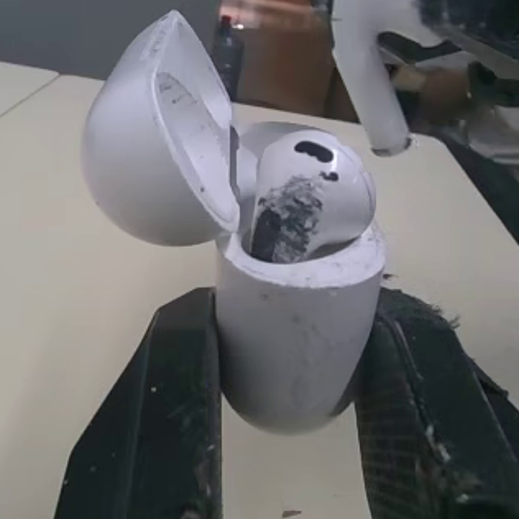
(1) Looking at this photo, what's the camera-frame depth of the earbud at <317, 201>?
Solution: about 2.9 in
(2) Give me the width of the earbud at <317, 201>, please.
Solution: about 0.5 in
